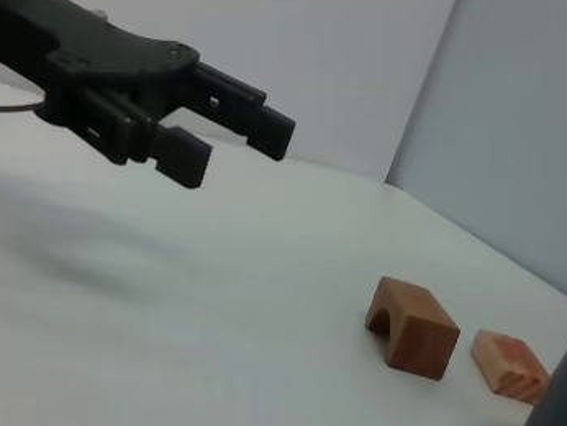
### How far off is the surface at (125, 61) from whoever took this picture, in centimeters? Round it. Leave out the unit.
46

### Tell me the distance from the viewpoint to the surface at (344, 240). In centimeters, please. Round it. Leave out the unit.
73

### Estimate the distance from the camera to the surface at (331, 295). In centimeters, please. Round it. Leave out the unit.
58

